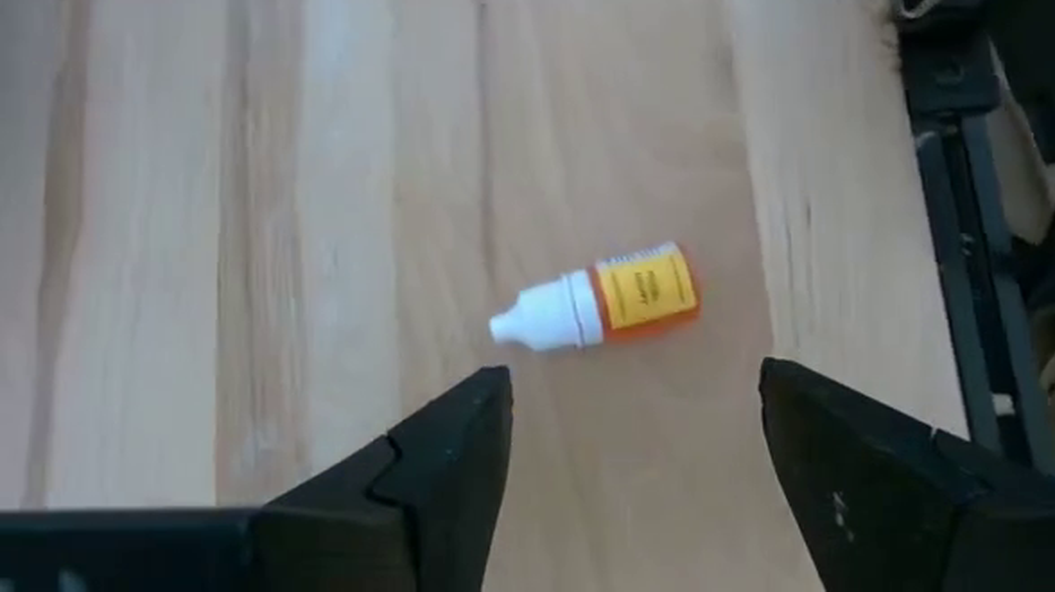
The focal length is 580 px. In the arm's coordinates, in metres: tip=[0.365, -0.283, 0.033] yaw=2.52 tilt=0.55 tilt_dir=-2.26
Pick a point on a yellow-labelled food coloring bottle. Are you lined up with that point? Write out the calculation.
Yellow-labelled food coloring bottle: pixel (623, 298)
Going straight down, the gripper lands at: (617, 380)
Offset right in the picture ≈ 0.001 m
Offset up in the picture ≈ 0.018 m
Picture right, in the arm's axes = (cos(yaw), sin(yaw)) = (cos(2.52), sin(2.52)) = (-0.813, 0.582)
Picture up, in the arm's axes = (-sin(yaw), cos(yaw)) = (-0.582, -0.813)
Move = offset right × picture right + offset up × picture up = 0.001 × (-0.813, 0.582) + 0.018 × (-0.582, -0.813) = (-0.011, -0.014) m
New position = tip + move = (0.365, -0.283) + (-0.011, -0.014) = (0.354, -0.297) m
Distance to move = √((-0.011)² + (-0.014)²) = 0.018 m
Lined up (within 0.02 m)? 0.018 < 0.02, so yes
